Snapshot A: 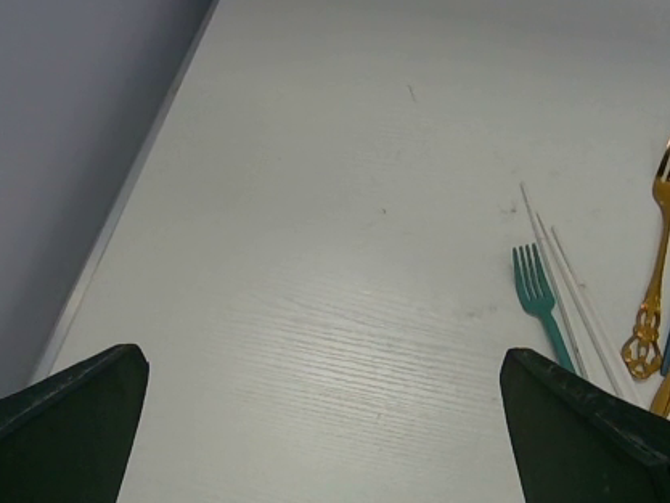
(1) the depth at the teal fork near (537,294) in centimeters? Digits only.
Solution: 42.8
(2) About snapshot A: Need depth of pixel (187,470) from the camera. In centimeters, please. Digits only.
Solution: 38.6
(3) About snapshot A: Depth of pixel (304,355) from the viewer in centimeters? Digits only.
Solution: 41.8
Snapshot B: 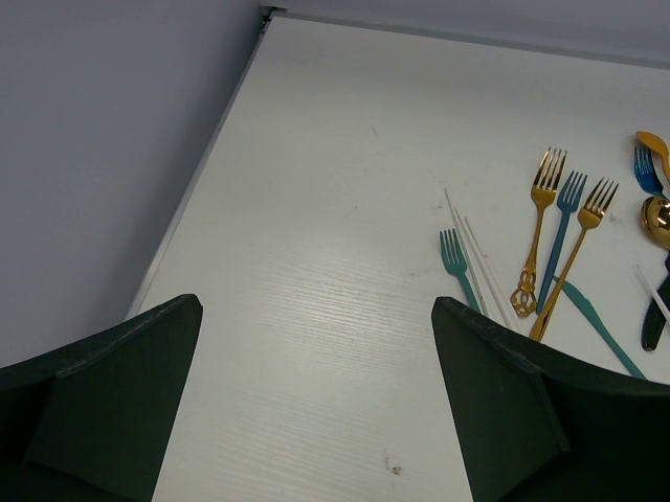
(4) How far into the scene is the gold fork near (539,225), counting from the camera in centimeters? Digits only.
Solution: 44.4
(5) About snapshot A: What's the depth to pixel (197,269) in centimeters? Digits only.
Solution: 45.5
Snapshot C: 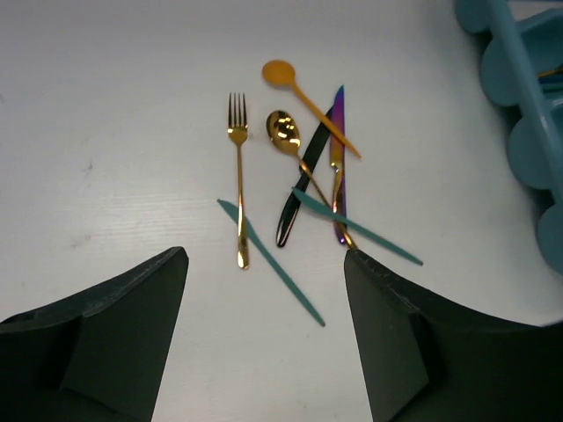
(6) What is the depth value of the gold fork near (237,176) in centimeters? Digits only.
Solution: 41.4
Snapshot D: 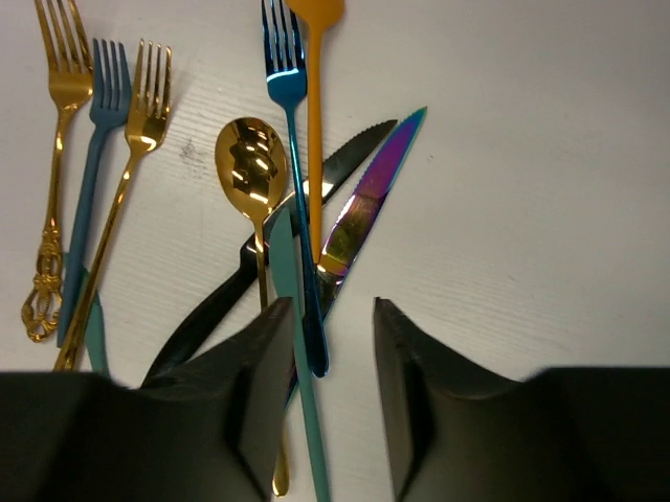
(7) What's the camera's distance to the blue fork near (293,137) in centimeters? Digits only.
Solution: 23.7
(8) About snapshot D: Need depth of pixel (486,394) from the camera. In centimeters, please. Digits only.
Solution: 4.0
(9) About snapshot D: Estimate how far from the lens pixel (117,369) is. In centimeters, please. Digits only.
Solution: 23.9
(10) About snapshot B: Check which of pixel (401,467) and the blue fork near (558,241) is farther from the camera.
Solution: blue fork near (558,241)
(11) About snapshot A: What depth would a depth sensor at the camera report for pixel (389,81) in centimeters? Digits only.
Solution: 52.9
